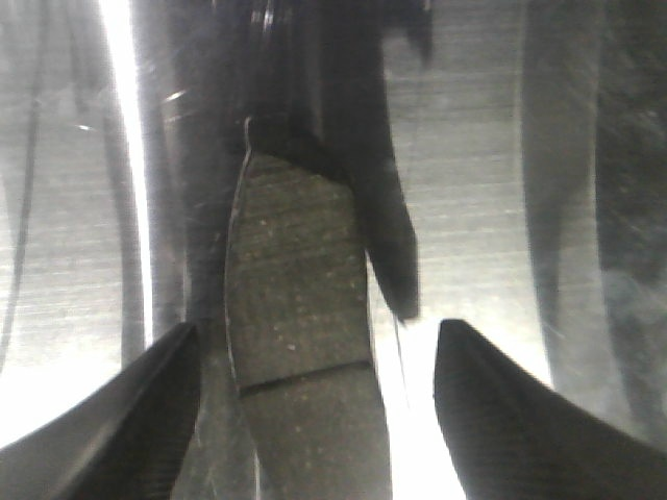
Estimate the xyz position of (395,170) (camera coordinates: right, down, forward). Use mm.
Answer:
(20, -15, 137)

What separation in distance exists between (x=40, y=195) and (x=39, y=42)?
0.037 meters

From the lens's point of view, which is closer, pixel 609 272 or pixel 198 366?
pixel 198 366

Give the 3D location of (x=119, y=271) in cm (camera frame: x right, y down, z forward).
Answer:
(-5.4, 1.2, 13.9)

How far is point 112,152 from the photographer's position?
0.131 m

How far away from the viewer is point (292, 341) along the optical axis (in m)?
0.125

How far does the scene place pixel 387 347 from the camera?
0.477ft

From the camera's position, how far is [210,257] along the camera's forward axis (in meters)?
0.135

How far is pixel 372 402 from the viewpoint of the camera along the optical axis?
13.0 centimetres

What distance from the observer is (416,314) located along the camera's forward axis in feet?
0.472

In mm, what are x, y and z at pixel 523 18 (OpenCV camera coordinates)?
(52, -54, 133)

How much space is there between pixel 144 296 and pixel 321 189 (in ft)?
0.190

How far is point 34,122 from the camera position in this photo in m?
0.128

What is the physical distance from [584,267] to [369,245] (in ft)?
0.202

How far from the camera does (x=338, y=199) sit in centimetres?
12.1

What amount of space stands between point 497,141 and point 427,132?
20 millimetres

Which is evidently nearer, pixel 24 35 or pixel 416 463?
pixel 24 35

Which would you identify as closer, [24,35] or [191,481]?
[24,35]

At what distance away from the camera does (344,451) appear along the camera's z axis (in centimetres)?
13.0

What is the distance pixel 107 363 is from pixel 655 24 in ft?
0.556

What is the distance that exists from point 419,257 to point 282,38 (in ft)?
0.221
